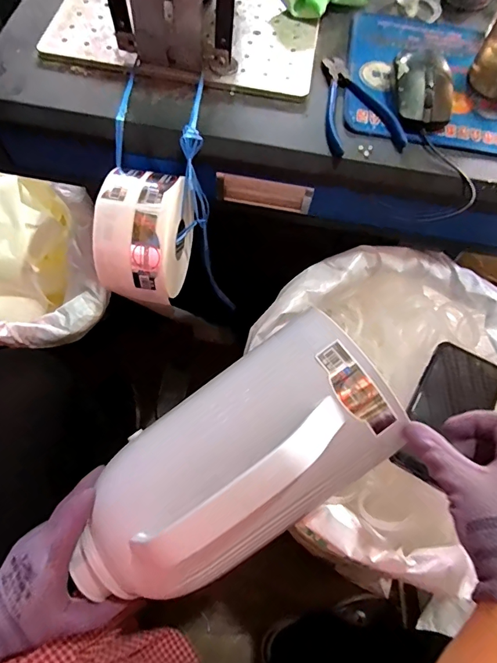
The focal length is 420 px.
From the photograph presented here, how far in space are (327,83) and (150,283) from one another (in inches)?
11.66

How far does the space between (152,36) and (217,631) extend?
944 mm

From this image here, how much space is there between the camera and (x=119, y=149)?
1.411 feet

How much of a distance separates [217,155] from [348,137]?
0.449 ft

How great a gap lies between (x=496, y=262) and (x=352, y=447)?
29.14 inches

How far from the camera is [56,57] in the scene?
0.451 meters

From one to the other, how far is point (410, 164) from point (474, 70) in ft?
0.562

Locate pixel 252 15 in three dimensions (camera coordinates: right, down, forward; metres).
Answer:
(0.004, -0.372, 0.491)

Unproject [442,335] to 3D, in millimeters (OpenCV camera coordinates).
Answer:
(240, 5, 516)

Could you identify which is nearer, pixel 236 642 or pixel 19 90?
pixel 19 90

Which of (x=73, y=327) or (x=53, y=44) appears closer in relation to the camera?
(x=53, y=44)

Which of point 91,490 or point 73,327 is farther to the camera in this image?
point 73,327

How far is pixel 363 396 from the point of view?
38.5 centimetres

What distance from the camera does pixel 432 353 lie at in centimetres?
51.3

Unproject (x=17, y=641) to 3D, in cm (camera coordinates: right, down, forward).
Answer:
(-20.6, 27.8, 37.2)

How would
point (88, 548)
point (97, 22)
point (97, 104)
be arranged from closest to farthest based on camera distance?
point (88, 548)
point (97, 104)
point (97, 22)

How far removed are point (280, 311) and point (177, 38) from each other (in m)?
0.301

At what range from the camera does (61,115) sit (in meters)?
0.425

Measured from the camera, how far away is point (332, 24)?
0.504 meters

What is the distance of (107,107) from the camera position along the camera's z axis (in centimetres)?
42.5

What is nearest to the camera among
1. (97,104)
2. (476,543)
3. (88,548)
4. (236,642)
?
(476,543)

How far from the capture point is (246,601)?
0.794 metres

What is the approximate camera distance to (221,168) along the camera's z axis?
0.447 metres
